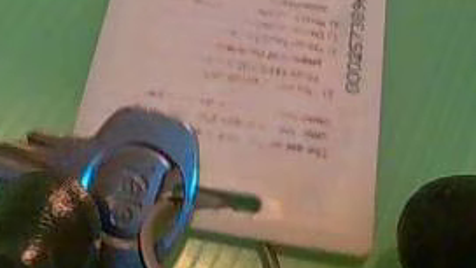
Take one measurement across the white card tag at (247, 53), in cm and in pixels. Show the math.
Physical span ~ 4.8 cm
Endpoints: (102, 30), (382, 75)
Span in pixels = sqrt((382 - 102)**2 + (75 - 30)**2) = 284 px
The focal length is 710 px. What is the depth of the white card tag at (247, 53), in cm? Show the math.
Depth = focal length * physical span / span in pixels = 710 * 4.8 / 284 = 12.0 cm
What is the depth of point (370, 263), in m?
0.109
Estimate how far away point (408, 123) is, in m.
0.119
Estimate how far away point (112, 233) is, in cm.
10.2
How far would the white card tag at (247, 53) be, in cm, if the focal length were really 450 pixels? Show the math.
Depth = focal length * physical span / span in pixels = 450 * 4.8 / 284 = 7.6 cm
